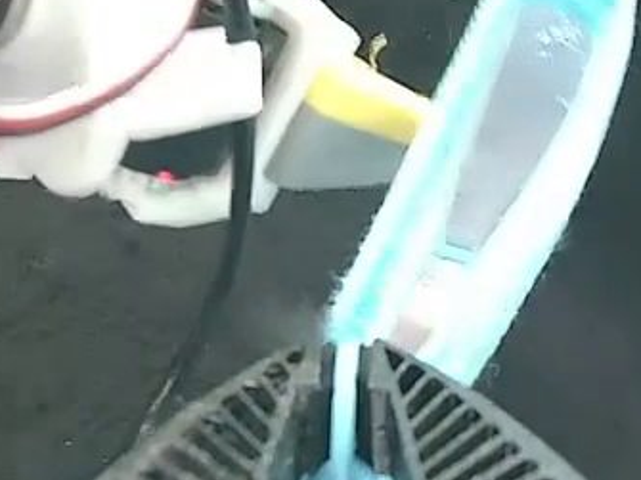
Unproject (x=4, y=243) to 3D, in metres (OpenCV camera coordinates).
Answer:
(-0.119, 0.001, 0.349)

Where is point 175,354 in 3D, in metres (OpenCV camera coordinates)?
(-0.055, 0.044, 0.342)

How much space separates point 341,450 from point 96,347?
223 millimetres

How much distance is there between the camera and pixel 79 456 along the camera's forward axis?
322mm

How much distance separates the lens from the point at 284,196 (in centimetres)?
37.8

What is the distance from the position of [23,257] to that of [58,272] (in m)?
0.014

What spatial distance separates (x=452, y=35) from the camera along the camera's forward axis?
435 mm

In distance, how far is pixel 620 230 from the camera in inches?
15.85

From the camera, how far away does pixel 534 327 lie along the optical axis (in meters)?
0.373

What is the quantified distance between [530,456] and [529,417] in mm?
264

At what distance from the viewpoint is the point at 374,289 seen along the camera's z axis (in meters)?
0.143

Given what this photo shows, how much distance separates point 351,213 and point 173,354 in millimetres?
97

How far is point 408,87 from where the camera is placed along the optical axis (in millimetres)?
416

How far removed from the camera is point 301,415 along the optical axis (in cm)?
12.3

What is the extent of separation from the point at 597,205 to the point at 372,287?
0.962ft

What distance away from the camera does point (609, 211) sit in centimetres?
40.7

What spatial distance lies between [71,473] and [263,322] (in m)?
0.087

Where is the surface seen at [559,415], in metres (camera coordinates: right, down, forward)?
(0.101, 0.075, 0.358)
